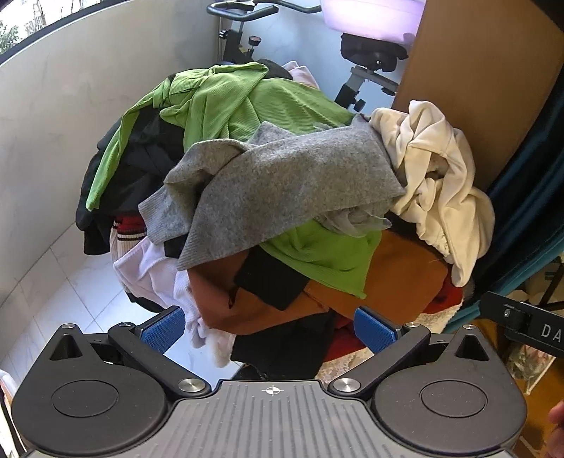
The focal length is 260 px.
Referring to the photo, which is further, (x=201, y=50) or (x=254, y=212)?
(x=201, y=50)

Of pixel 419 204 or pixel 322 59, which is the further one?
pixel 322 59

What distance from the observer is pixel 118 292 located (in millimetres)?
996

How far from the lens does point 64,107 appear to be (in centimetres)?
76.4

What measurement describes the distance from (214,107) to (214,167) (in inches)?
6.00

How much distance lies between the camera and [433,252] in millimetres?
410

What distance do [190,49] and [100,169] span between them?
3.805 ft

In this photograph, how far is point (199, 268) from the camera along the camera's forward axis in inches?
15.15

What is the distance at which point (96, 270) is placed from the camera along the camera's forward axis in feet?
3.405

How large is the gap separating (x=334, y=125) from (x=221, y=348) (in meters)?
0.444

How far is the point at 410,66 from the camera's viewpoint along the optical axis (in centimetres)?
40.6

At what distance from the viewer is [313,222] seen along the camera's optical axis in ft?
1.200

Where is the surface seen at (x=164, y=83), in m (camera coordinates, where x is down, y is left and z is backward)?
(-0.320, 0.204, -0.418)

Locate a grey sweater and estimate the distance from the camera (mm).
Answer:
[282,183], 318 mm

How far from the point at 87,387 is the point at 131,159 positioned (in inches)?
18.94

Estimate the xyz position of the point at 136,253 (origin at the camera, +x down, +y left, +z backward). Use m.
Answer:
(0.013, 0.249, -0.455)

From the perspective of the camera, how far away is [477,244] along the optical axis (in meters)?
0.375

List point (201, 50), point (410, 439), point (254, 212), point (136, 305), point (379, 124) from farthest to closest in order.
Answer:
point (201, 50), point (136, 305), point (379, 124), point (254, 212), point (410, 439)
